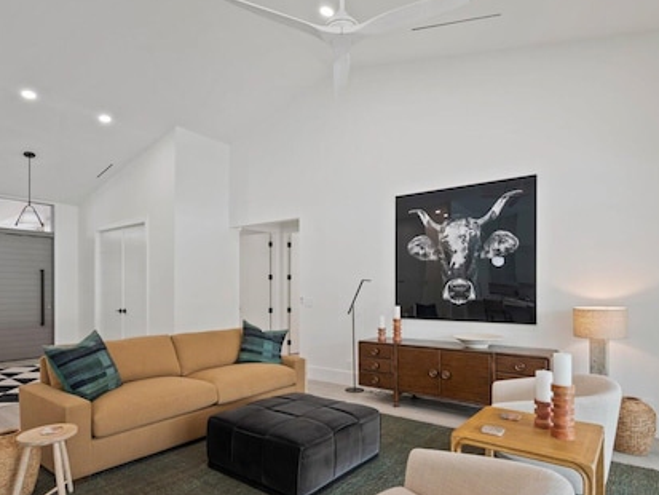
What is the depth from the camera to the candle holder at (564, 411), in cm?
187.8
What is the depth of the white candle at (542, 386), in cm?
199.5
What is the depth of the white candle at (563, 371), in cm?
189.4
